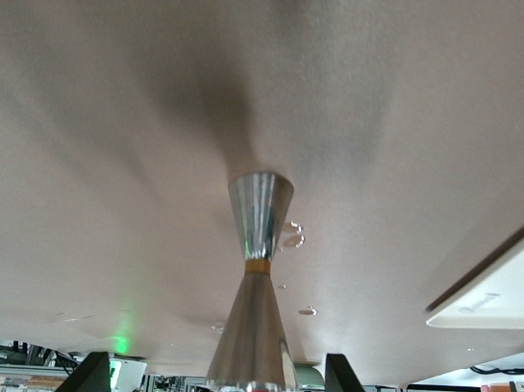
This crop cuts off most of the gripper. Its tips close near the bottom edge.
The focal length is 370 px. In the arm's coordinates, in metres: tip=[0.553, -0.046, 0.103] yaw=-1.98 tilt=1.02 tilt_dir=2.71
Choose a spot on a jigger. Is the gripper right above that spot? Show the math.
Jigger: pixel (257, 280)
Spot straight below the gripper: (228, 170)
Error right in the picture ≈ 0.018 m
Error up in the picture ≈ -0.015 m
Picture right, in the arm's axes = (cos(yaw), sin(yaw)) = (cos(-1.98), sin(-1.98)) = (-0.398, -0.917)
Picture up, in the arm's axes = (-sin(yaw), cos(yaw)) = (0.917, -0.398)
Move = error right × picture right + error up × picture up = 0.018 × (-0.398, -0.917) + (-0.015) × (0.917, -0.398) = (-0.021, -0.011) m
Target = tip + move = (0.553, -0.046) + (-0.021, -0.011) = (0.532, -0.057) m
Distance to move = √((-0.021)² + (-0.011)²) = 0.024 m
Lined up (within 0.02 m)? 0.024 ≥ 0.02, so no
